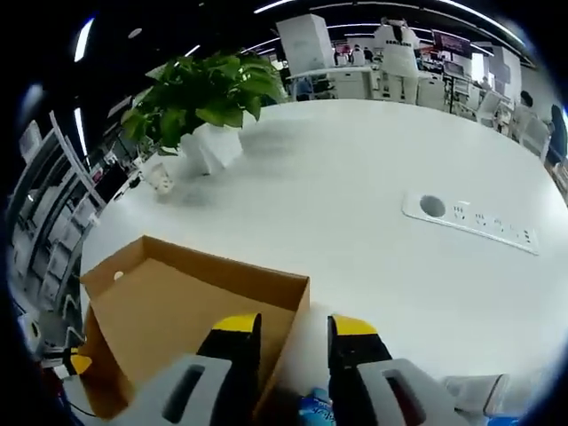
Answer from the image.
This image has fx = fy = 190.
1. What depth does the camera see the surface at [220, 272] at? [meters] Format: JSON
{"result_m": 0.183}
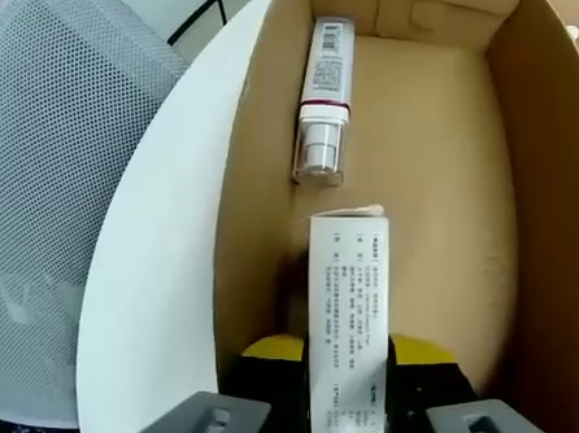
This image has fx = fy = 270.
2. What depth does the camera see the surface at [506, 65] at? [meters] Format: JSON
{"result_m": 0.126}
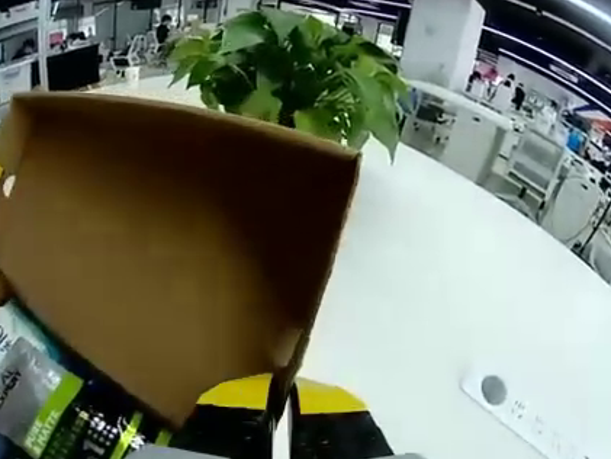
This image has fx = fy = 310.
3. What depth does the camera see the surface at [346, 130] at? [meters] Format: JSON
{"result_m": 0.441}
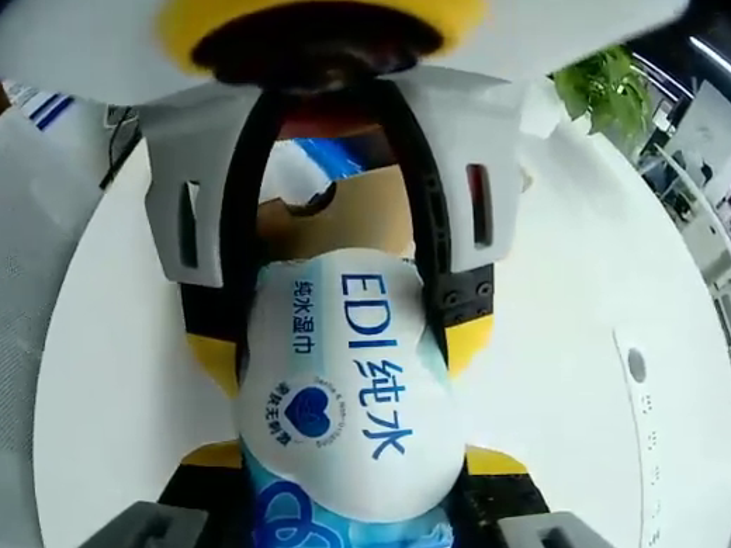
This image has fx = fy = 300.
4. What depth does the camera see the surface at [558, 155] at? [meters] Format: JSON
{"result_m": 0.434}
